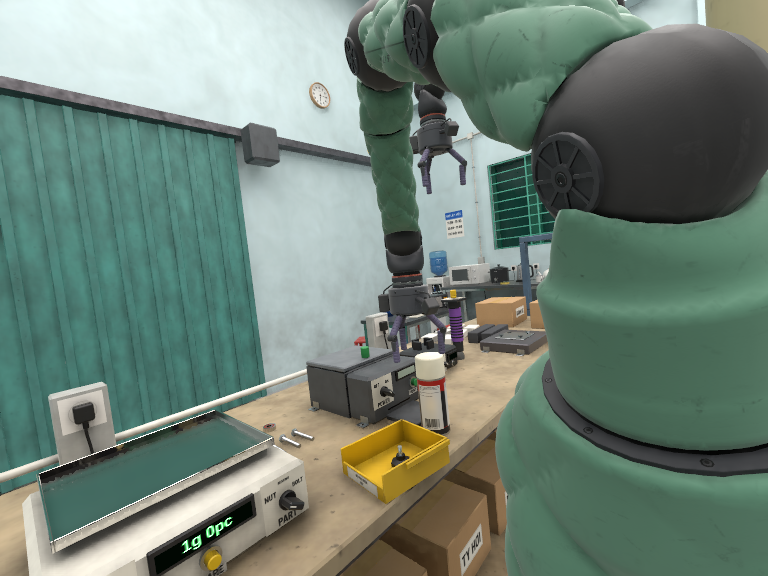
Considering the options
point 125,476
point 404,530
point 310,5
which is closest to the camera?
point 125,476

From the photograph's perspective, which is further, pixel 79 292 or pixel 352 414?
pixel 79 292

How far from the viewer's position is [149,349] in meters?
2.961

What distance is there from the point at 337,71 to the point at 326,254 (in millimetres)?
2474

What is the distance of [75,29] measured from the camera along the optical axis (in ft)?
8.997

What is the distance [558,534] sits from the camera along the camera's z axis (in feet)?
0.908

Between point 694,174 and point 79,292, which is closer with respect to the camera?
point 694,174

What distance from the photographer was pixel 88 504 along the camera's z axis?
48.1 cm

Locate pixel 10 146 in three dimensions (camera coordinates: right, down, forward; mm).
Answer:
(-2548, -965, 2411)

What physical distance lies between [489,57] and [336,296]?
4387 mm

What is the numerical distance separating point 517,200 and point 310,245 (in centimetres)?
288.0

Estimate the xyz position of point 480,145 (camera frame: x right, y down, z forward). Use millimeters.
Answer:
(1361, -2010, 4984)

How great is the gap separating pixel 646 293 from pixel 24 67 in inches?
154.11

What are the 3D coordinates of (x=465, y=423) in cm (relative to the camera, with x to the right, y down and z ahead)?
(19.1, 31.8, 82.8)

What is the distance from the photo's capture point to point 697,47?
158 millimetres

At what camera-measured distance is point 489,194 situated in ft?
16.342

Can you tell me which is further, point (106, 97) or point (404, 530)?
point (106, 97)

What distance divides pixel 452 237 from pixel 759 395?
17.749 feet

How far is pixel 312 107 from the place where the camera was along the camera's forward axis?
14.376ft

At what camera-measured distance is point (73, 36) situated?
107.56 inches

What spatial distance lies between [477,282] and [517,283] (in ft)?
1.979

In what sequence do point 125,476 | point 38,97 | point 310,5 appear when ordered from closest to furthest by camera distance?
point 125,476 < point 38,97 < point 310,5

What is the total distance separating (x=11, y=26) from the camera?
2.487 meters
